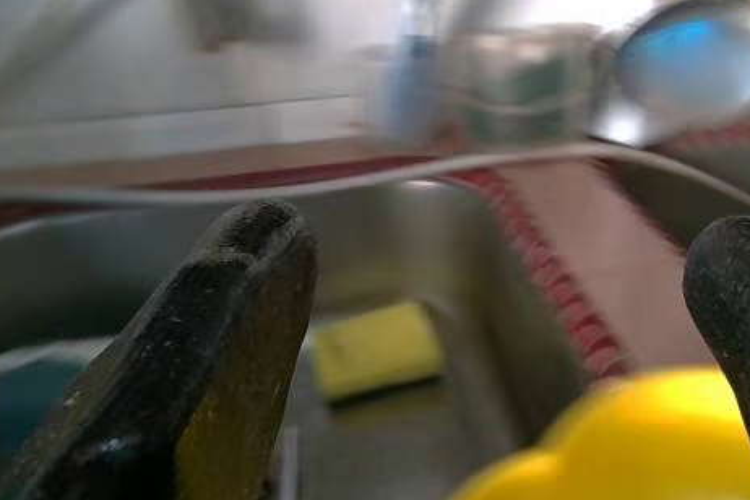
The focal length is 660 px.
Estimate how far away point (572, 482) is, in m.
0.169
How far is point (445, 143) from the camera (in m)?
0.534
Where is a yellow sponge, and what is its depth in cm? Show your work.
Position in the image: (375, 344)
Opposite edges: (315, 368), (435, 335)
Size in pixels = √((435 − 315)² + (368 − 335)²) = 124 px
Actual size ≈ 9.7 cm
Depth = focal length × actual size / size in pixels = 660 × 9.7 / 124 = 51.6 cm
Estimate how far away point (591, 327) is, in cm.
31.9
